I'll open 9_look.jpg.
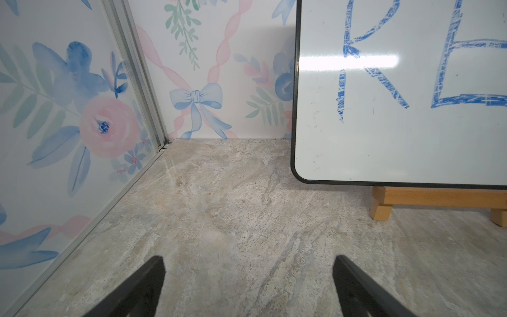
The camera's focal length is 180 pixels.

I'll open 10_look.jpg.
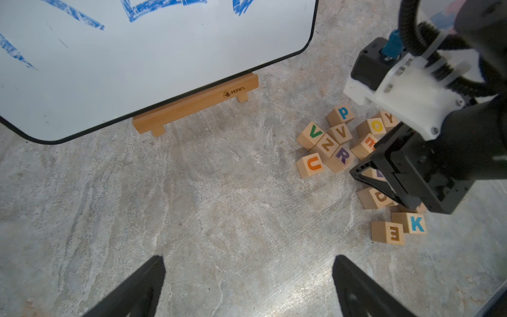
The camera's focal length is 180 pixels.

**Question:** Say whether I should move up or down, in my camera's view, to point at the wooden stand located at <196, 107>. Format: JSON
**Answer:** {"estimate": "up"}

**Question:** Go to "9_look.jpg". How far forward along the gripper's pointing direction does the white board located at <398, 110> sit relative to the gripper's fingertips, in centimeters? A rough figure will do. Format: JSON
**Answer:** {"estimate_cm": 16}

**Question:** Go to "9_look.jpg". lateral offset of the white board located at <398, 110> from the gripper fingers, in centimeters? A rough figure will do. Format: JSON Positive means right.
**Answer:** {"right_cm": 18}

